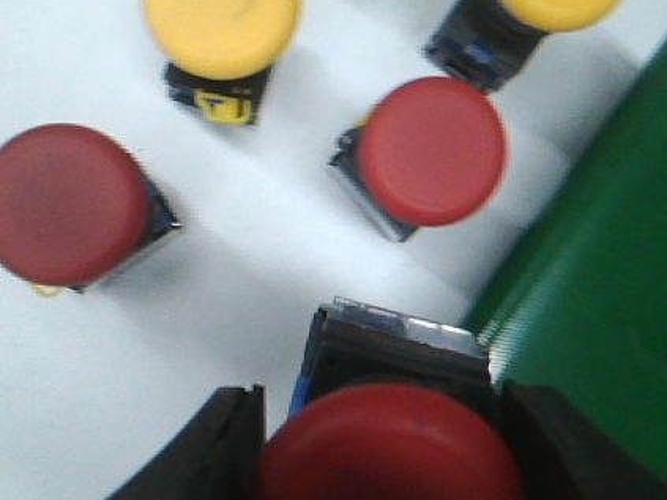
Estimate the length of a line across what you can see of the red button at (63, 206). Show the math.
True size ≈ 3.7 cm
Endpoints: (63, 125), (63, 284)
Size in pixels = 284 - 125 = 159 px
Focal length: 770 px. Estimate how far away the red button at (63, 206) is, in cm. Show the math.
Depth = focal length * true size / size in pixels = 770 * 3.7 / 159 = 17.9 cm
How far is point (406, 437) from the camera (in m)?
0.097
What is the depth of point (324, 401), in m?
0.103
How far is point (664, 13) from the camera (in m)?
0.280
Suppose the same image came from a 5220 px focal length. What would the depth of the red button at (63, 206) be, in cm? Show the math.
Depth = focal length * true size / size in pixels = 5220 * 3.7 / 159 = 121.5 cm
